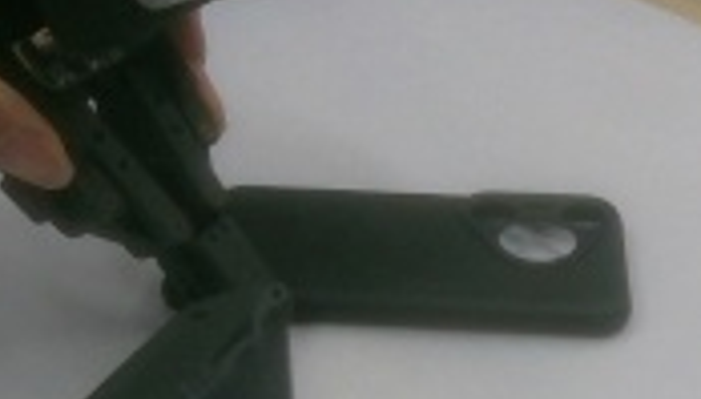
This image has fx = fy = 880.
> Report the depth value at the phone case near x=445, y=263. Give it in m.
~0.320 m
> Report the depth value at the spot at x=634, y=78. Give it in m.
~0.475 m
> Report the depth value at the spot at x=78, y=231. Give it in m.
~0.269 m
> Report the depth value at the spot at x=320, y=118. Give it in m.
~0.448 m
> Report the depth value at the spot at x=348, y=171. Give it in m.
~0.400 m
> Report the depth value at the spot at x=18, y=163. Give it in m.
~0.249 m
